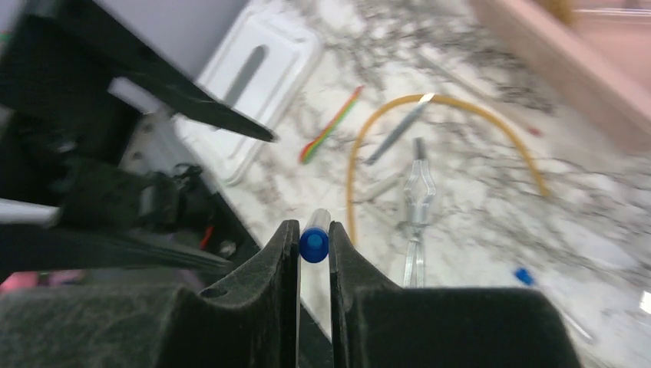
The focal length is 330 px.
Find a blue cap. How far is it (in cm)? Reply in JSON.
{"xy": [312, 243], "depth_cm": 12.8}
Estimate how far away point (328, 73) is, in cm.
51.2
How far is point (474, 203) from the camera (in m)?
0.379
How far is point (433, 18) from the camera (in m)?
0.442
